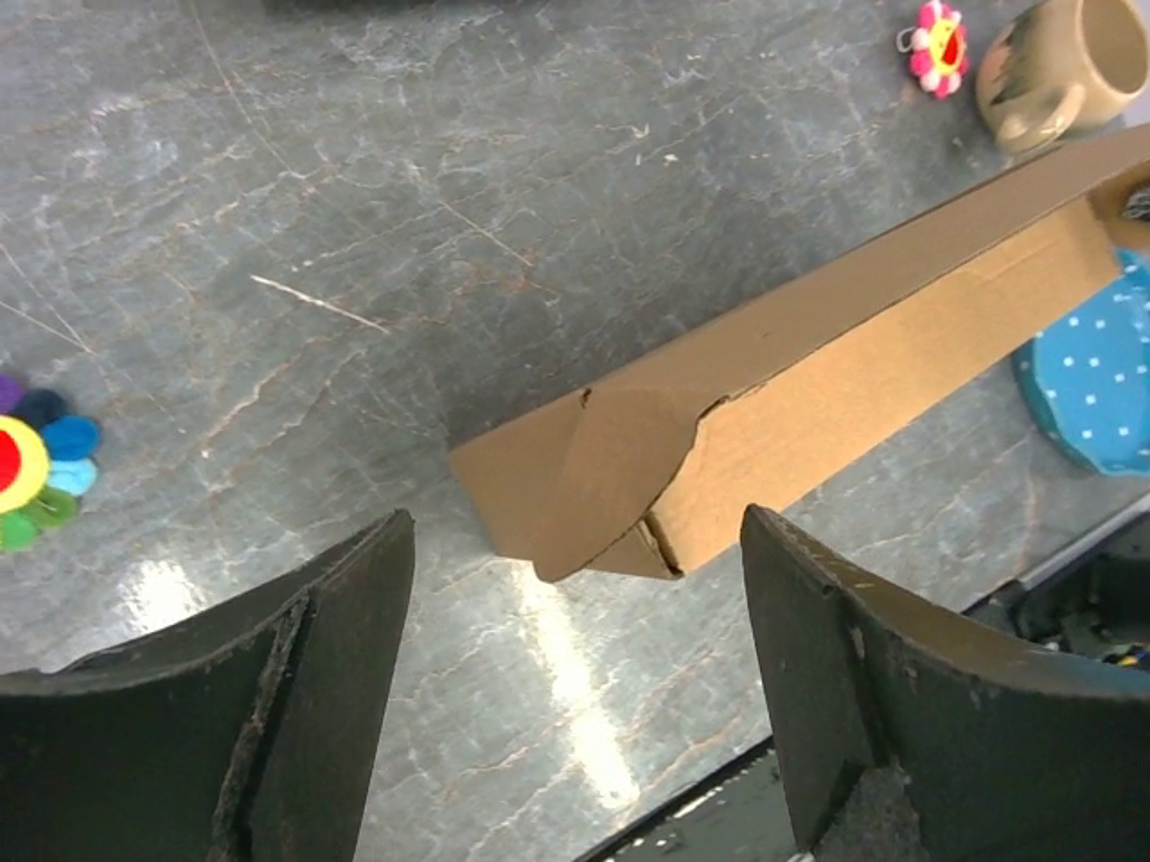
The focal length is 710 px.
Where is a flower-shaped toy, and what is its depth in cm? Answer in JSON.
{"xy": [45, 440], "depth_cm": 28.6}
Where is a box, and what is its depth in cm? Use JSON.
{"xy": [633, 476], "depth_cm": 17.1}
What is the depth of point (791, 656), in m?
0.113
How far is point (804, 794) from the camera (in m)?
0.108
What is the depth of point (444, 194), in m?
0.378
